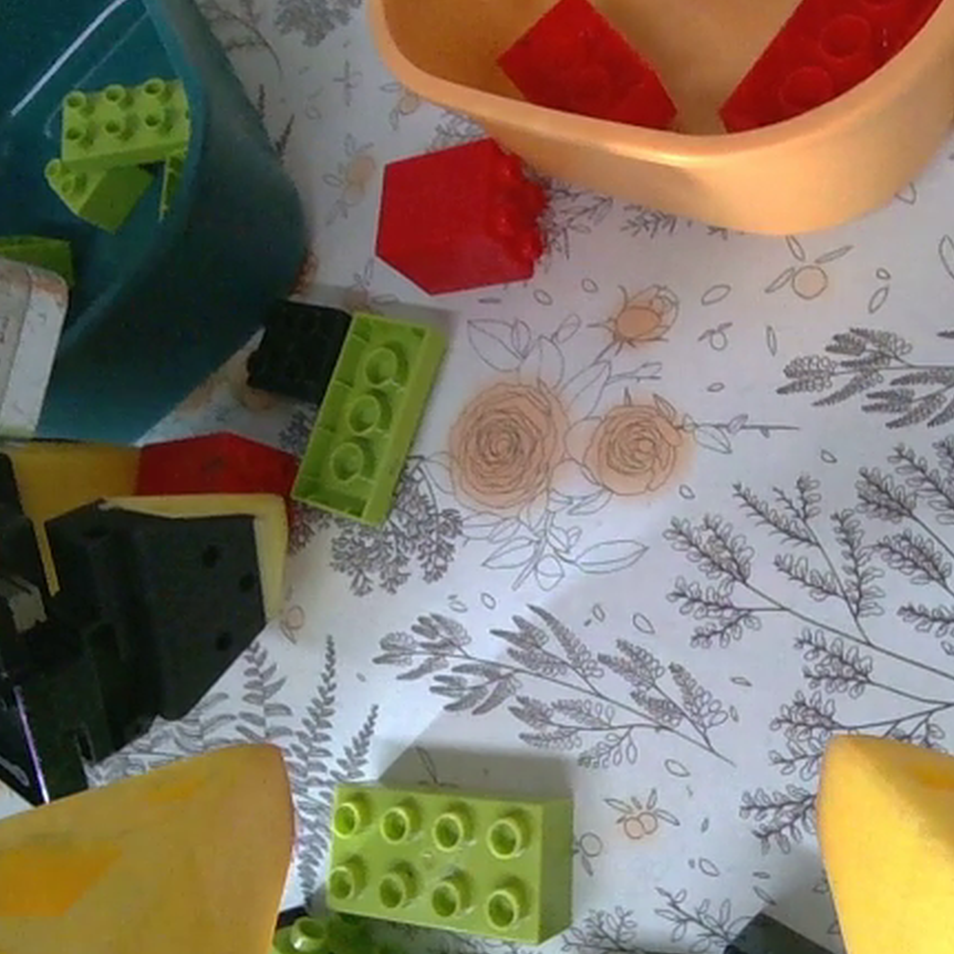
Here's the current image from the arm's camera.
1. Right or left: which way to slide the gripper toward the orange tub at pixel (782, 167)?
The answer is right.
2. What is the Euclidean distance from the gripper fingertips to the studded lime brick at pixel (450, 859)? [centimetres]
14.3 cm in a straight line.
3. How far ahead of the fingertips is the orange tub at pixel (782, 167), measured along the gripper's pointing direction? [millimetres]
Approximately 122 mm.
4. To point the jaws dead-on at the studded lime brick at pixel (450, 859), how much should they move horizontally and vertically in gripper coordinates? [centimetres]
Move the gripper 2.4 cm to the left and 11.3 cm down.
